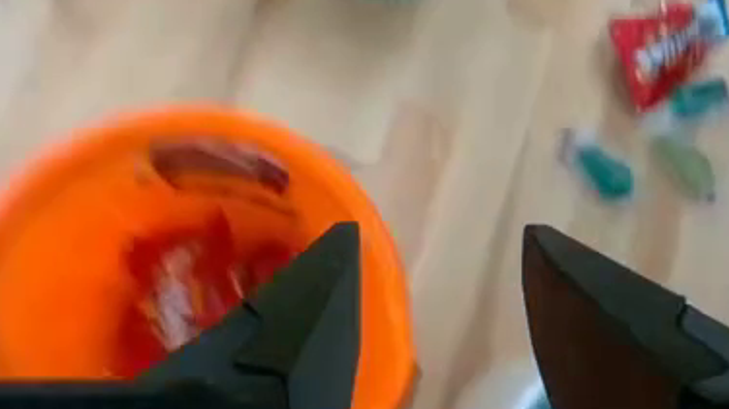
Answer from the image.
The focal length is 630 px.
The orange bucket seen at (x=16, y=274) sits 8 inches from the gripper's fingertips.
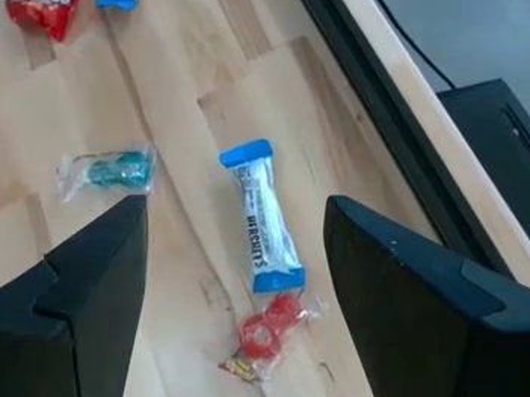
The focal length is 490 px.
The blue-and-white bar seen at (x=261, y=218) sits 7 inches from the gripper's fingertips.
